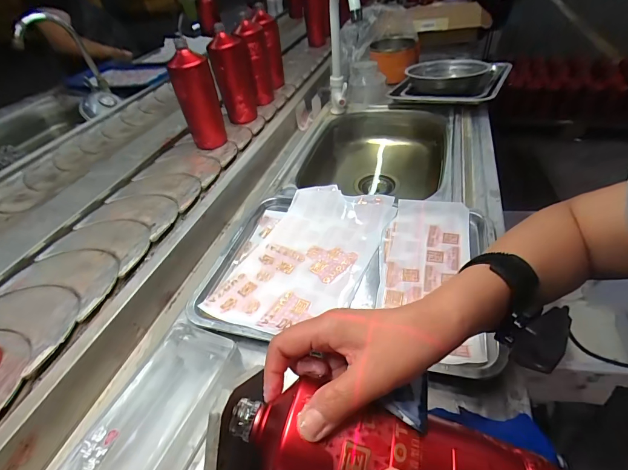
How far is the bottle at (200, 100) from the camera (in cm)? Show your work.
Opposite edges: (177, 36), (215, 148)
Physical size ≈ 25.6 cm
Apparent size = √((215 - 177)² + (148 - 36)²) = 118 px
Focal length ≈ 350 px
Depth = focal length · physical size / apparent size = 350 · 25.6 / 118 = 75.9 cm
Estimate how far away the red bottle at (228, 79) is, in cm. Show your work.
Opposite edges: (219, 22), (246, 123)
Physical size ≈ 25.6 cm
Apparent size = √((246 - 219)² + (123 - 22)²) = 105 px
Depth = focal length · physical size / apparent size = 350 · 25.6 / 105 = 85.3 cm
